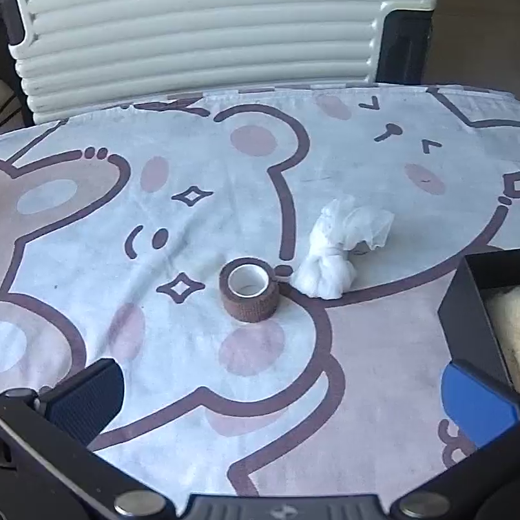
distance from camera to the bear-print cloth @ <77, 232> ... 41.5 cm
the brown tape roll @ <249, 291> span across ... 4.2 cm
estimated depth of the white rag @ <339, 255> ... 35.6 cm
